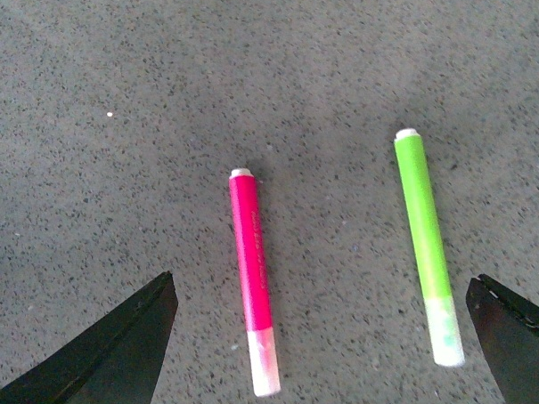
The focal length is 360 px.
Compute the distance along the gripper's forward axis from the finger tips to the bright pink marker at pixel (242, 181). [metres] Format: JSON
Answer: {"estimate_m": 0.118}
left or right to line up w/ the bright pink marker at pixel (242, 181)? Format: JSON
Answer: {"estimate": "left"}
